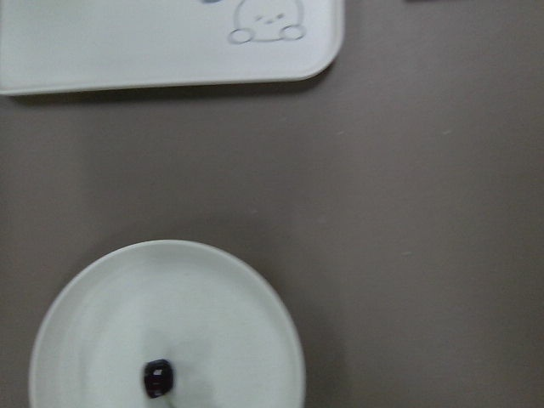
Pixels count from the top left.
(1) Measure the straight-line distance from point (446, 323) to point (261, 53). Measure in millimetres.
Solution: roughly 249 millimetres
(2) Find out if point (446, 323) is farther than 600 millimetres from the camera
(yes/no)
Solution: no
(3) How far away from the viewer does point (261, 53) sit? Measure in millimetres.
Solution: Roughly 312 millimetres.
(4) Could you estimate how far point (528, 371) is from the camera? Measure in millimetres.
Solution: 279 millimetres or so.
(5) Let me check the distance from point (388, 127) to point (395, 233). Measure in millimetres.
Solution: Around 80 millimetres.
(6) Under 160 millimetres from the camera, point (461, 173)? (yes/no)
Solution: no
(7) Depth estimate for point (388, 127), please. Measure in millimetres.
Solution: Somewhere near 301 millimetres.
